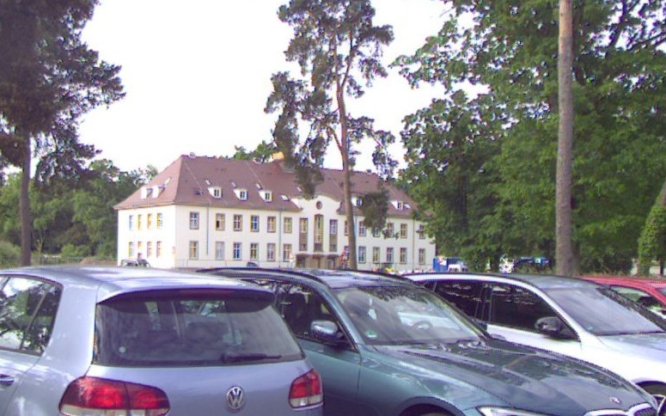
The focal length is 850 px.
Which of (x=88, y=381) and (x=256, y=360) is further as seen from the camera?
(x=256, y=360)

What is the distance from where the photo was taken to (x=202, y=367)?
409 cm

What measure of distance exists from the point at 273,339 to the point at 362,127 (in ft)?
192

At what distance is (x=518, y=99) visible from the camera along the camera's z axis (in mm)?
51459

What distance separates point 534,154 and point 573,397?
49911 millimetres

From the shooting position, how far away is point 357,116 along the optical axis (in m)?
63.7

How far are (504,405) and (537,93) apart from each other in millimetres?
47027

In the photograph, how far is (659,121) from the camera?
56.5 metres

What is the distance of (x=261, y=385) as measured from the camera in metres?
4.30

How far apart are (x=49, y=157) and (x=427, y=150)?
40.5m

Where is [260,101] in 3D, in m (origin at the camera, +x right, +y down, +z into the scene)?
(-5.29, -7.29, 61.38)

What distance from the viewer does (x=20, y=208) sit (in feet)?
155

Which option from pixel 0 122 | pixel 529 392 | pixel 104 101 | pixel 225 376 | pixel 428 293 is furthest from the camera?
pixel 104 101

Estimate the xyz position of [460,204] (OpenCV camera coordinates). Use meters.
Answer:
(11.38, -0.17, 82.91)

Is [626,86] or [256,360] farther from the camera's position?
[626,86]

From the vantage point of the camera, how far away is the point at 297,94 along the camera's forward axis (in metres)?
63.3

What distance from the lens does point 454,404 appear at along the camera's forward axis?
17.7 feet

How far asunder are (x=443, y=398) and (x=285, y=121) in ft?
192

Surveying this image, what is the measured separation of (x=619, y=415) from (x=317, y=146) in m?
59.5

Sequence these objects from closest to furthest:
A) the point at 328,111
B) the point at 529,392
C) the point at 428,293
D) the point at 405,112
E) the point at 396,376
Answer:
1. the point at 529,392
2. the point at 396,376
3. the point at 428,293
4. the point at 328,111
5. the point at 405,112

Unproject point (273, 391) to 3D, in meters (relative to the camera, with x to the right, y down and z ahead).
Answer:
(-0.31, 0.90, 4.32)

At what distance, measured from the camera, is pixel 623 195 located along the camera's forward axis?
172 feet

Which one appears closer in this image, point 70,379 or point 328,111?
point 70,379
